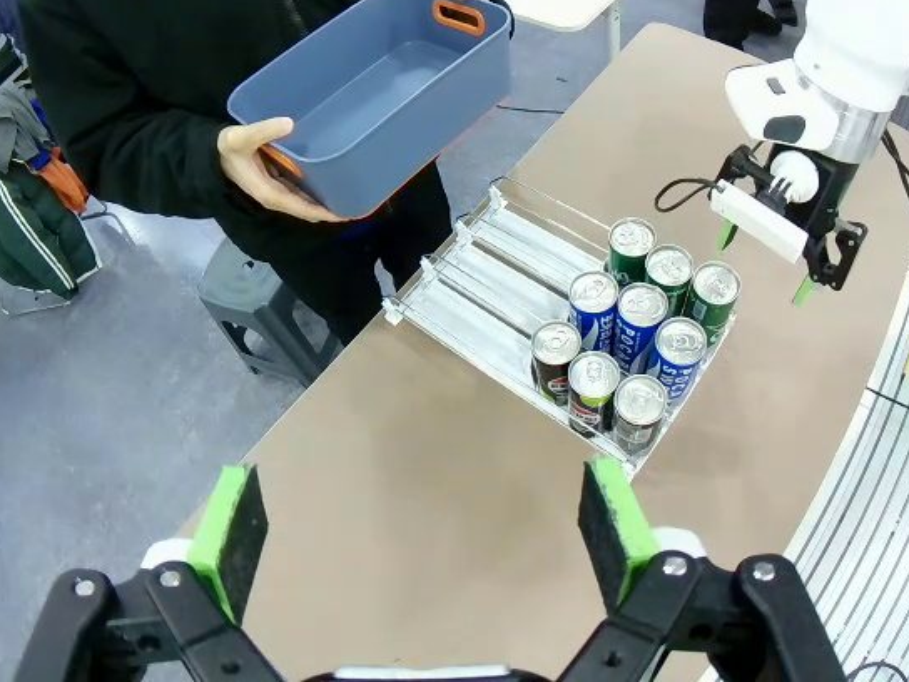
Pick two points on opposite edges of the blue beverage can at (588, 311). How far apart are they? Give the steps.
Real size ≈ 4.6 cm
Edge pixels: (570, 311), (615, 311)
Apparent size = 615 − 570 = 45 px
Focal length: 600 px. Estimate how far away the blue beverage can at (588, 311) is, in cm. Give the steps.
Distance from the camera = focal length × real size / apparent size = 600 × 4.6 / 45 = 61.3 cm
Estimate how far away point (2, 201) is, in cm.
167.7
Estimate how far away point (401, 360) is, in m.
0.766
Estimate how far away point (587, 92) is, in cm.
94.7
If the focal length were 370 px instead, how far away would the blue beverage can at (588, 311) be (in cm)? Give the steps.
Distance from the camera = focal length × real size / apparent size = 370 × 4.6 / 45 = 37.8 cm
